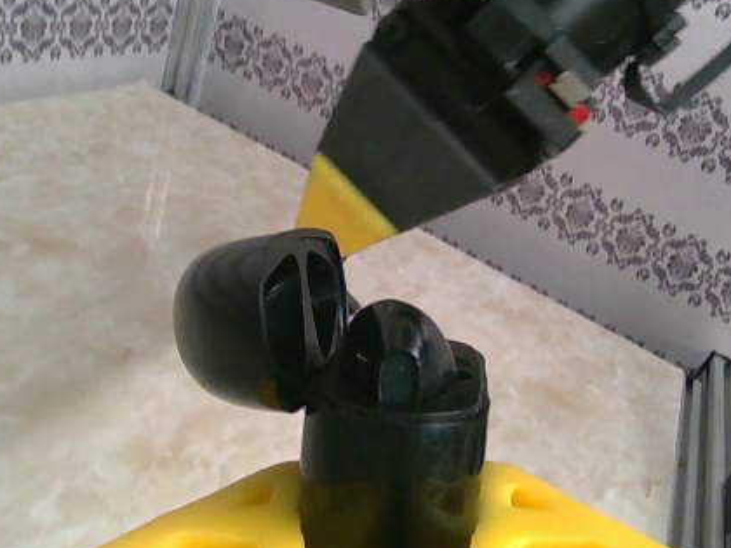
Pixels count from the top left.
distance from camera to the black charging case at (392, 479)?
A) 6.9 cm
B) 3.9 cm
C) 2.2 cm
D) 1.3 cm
A

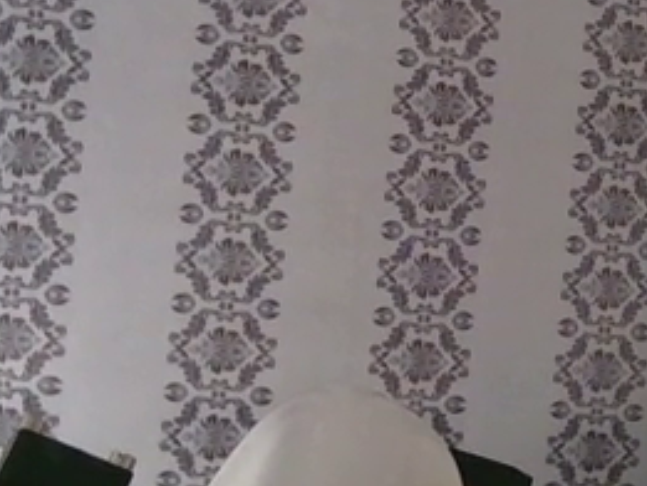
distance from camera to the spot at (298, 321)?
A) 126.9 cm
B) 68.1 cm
B

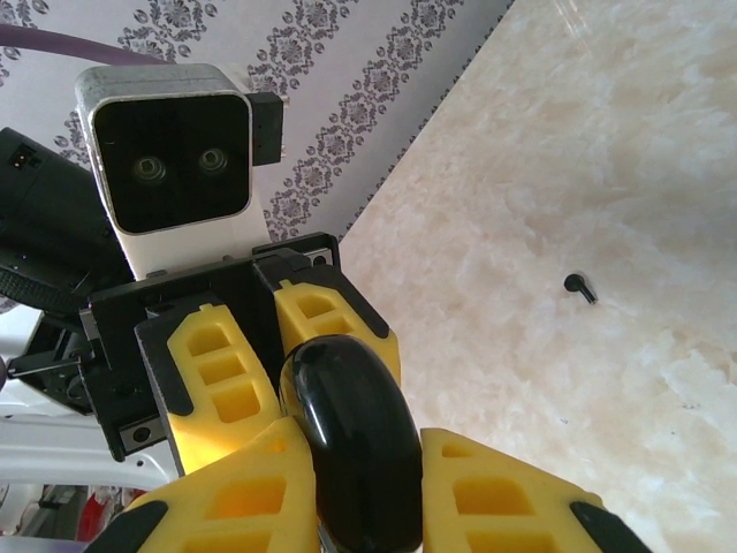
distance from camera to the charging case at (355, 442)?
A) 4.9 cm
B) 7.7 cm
B

